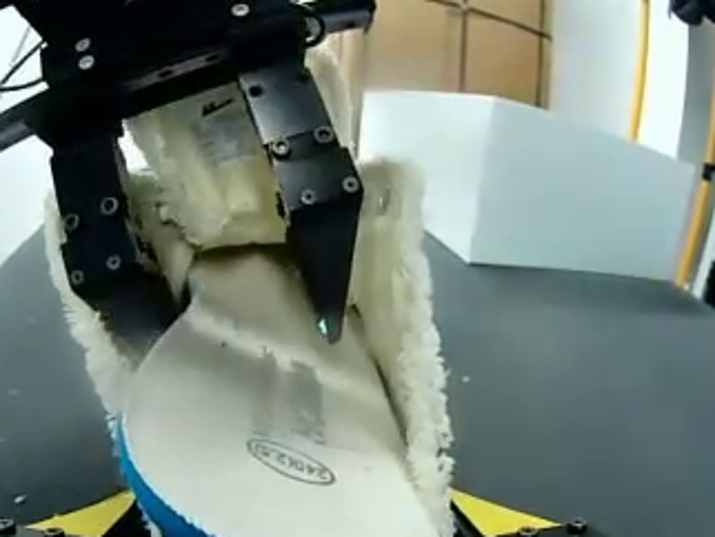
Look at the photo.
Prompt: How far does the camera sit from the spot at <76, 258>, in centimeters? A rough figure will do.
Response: ~11 cm

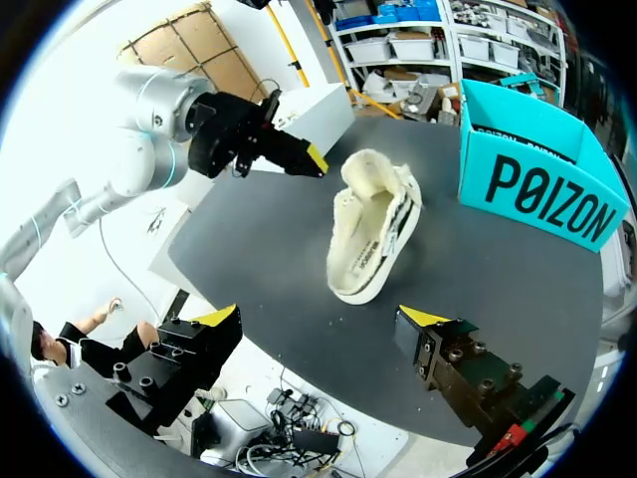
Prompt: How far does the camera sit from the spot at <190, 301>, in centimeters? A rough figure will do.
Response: ~148 cm

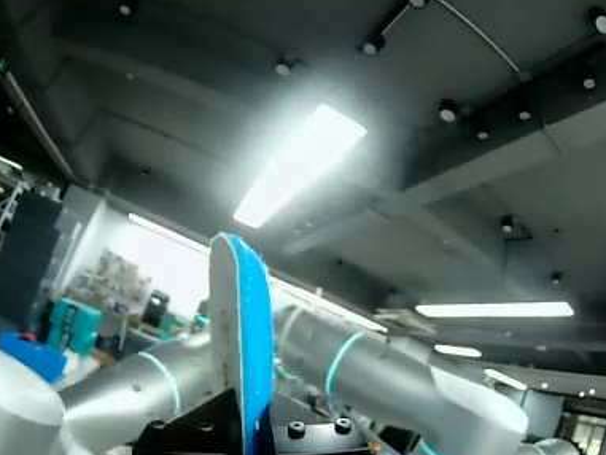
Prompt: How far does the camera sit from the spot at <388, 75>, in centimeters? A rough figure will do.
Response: ~239 cm

